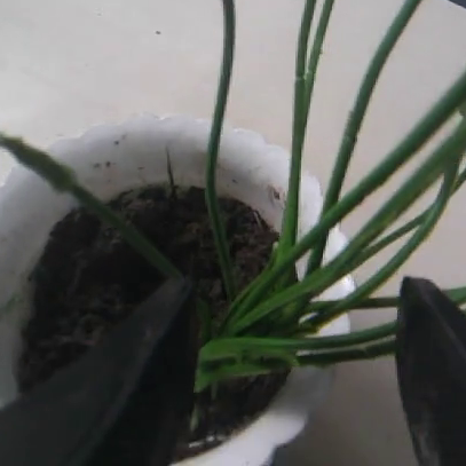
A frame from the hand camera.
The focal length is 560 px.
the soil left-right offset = 7.5 cm to the left
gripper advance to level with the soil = 7.7 cm
